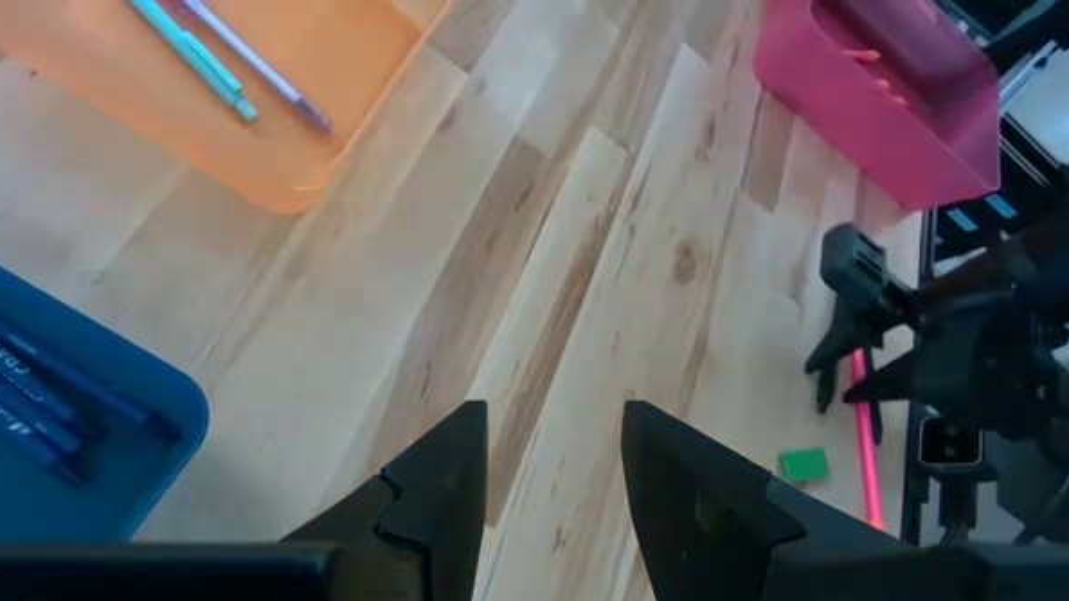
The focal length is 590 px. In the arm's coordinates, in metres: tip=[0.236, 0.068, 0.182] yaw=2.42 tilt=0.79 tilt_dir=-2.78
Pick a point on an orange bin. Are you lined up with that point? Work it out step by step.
Orange bin: pixel (341, 45)
Spot straight below the gripper: (356, 491)
Offset right in the picture ≈ -0.034 m
Offset up in the picture ≈ 0.254 m
Picture right, in the arm's axes = (cos(yaw), sin(yaw)) = (cos(2.42), sin(2.42)) = (-0.751, 0.661)
Picture up, in the arm's axes = (-sin(yaw), cos(yaw)) = (-0.661, -0.751)
Move = offset right * picture right + offset up * picture up = -0.034 * (-0.751, 0.661) + 0.254 * (-0.661, -0.751) = (-0.142, -0.213) m
Target = tip + move = (0.236, 0.068) + (-0.142, -0.213) = (0.094, -0.145) m
Length of the move = sqrt((-0.142)^2 + (-0.213)^2) = 0.256 m
Lined up (within 0.02 m)? 0.256 >= 0.02, so no
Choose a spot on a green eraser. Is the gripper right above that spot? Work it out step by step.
Green eraser: pixel (801, 461)
Spot straight below the gripper: (356, 491)
Offset right in the picture ≈ 0.311 m
Offset up in the picture ≈ 0.029 m
Picture right, in the arm's axes = (cos(yaw), sin(yaw)) = (cos(2.42), sin(2.42)) = (-0.751, 0.661)
Picture up, in the arm's axes = (-sin(yaw), cos(yaw)) = (-0.661, -0.751)
Move = offset right * picture right + offset up * picture up = 0.311 * (-0.751, 0.661) + 0.029 * (-0.661, -0.751) = (-0.253, 0.184) m
Target = tip + move = (0.236, 0.068) + (-0.253, 0.184) = (-0.017, 0.252) m
Length of the move = sqrt((-0.253)^2 + 0.184^2) = 0.313 m
Lined up (within 0.02 m)? 0.313 >= 0.02, so no
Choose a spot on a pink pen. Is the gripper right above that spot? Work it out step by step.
Pink pen: pixel (310, 108)
Spot straight below the gripper: (356, 491)
Offset right in the picture ≈ -0.046 m
Offset up in the picture ≈ 0.199 m
Picture right, in the arm's axes = (cos(yaw), sin(yaw)) = (cos(2.42), sin(2.42)) = (-0.751, 0.661)
Picture up, in the arm's axes = (-sin(yaw), cos(yaw)) = (-0.661, -0.751)
Move = offset right * picture right + offset up * picture up = -0.046 * (-0.751, 0.661) + 0.199 * (-0.661, -0.751) = (-0.097, -0.180) m
Target = tip + move = (0.236, 0.068) + (-0.097, -0.180) = (0.139, -0.112) m
Length of the move = sqrt((-0.097)^2 + (-0.180)^2) = 0.204 m
Lined up (within 0.02 m)? 0.204 >= 0.02, so no
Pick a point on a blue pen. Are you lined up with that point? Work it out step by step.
Blue pen: pixel (186, 44)
Spot straight below the gripper: (356, 491)
Offset right in the picture ≈ -0.110 m
Offset up in the picture ≈ 0.215 m
Picture right, in the arm's axes = (cos(yaw), sin(yaw)) = (cos(2.42), sin(2.42)) = (-0.751, 0.661)
Picture up, in the arm's axes = (-sin(yaw), cos(yaw)) = (-0.661, -0.751)
Move = offset right * picture right + offset up * picture up = -0.110 * (-0.751, 0.661) + 0.215 * (-0.661, -0.751) = (-0.060, -0.234) m
Target = tip + move = (0.236, 0.068) + (-0.060, -0.234) = (0.176, -0.166) m
Length of the move = sqrt((-0.060)^2 + (-0.234)^2) = 0.242 m
Lined up (within 0.02 m)? 0.242 >= 0.02, so no
